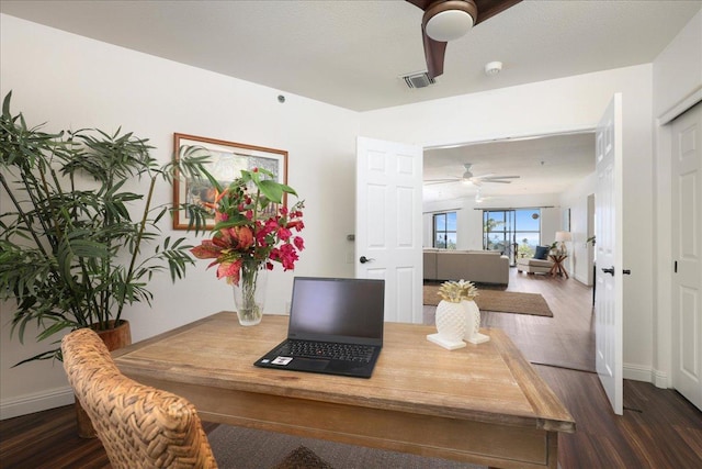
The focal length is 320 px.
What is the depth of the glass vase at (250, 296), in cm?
132.2
